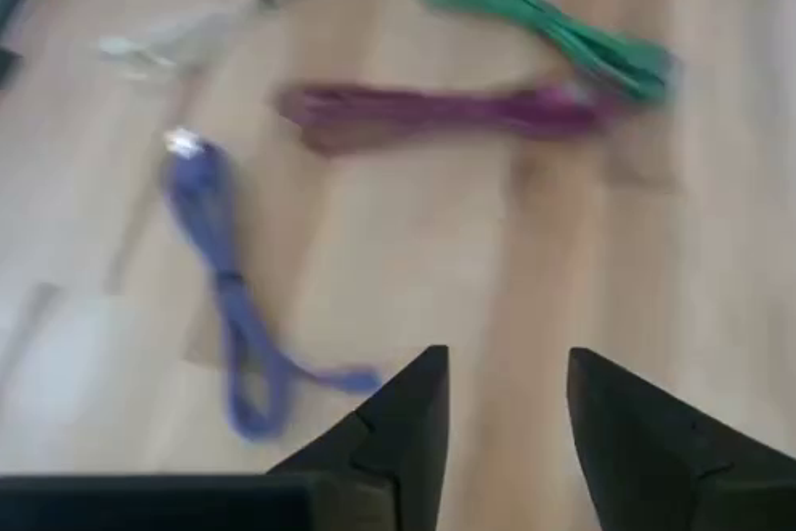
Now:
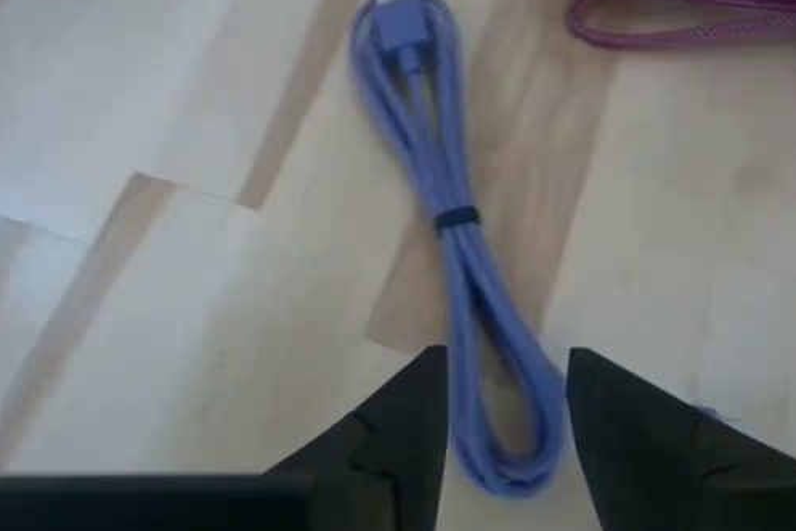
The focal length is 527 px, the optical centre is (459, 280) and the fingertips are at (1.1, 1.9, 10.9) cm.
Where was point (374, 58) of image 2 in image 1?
[178, 191]
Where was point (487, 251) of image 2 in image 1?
[248, 297]
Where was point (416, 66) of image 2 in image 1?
[206, 190]
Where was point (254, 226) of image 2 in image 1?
[112, 307]
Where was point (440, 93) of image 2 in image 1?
[221, 204]
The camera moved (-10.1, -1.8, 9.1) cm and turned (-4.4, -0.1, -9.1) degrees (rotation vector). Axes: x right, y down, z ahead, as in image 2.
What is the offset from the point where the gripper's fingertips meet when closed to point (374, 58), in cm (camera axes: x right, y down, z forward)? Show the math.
Same point in image 1: (178, 191)
Lens distortion: small
Without the rotation = (178, 191) rotated by (4.4, 0.1, 9.1) degrees = (195, 105)
Parallax in x = 195 - 374 = -179 px
Pixels from centre = 195 - 459 = -264 px
Depth = (focal length * move right - pixels from centre * move ahead) / parallax = (527 * (-10.1) - (-264) * 9.1) / (-179) = (-5322.7 - (-2402.4)) / (-179) = -2920.3 / (-179) = 16.3 cm
Right of the camera = (x - centre x) * depth / focal length = (374 - 459) * 16.3 / 527 = -2.6 cm
Down from the camera = (y - centre y) * depth / focal length = (58 - 280) * 16.3 / 527 = -6.9 cm
From the fingertips = (right, down, depth) - fingertips = (-2.6, -6.9, 16.3) - (1.1, 1.9, 10.9) = (-3.7, -8.8, 5.4) cm
If I closed now, would that point be between the fingertips? no
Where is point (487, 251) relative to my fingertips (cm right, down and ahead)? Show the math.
Same point in image 1: (248, 297)
Lens distortion: small
Without the rotation = (248, 297) rotated by (4.4, 0.1, 9.1) degrees = (252, 223)
Parallax in x = 252 - 487 = -235 px
Pixels from centre = 252 - 459 = -207 px
Depth = (focal length * move right - pixels from centre * move ahead) / parallax = (527 * (-10.1) - (-207) * 9.1) / (-235) = (-5322.7 - (-1883.7)) / (-235) = -3439 / (-235) = 14.6 cm
Right of the camera = (x - centre x) * depth / focal length = (487 - 459) * 14.6 / 527 = 0.8 cm
Down from the camera = (y - centre y) * depth / focal length = (251 - 280) * 14.6 / 527 = -0.8 cm
From the fingertips = (right, down, depth) - fingertips = (0.8, -0.8, 14.6) - (1.1, 1.9, 10.9) = (-0.3, -2.7, 3.7) cm
If I closed now, would that point be between the fingertips? no
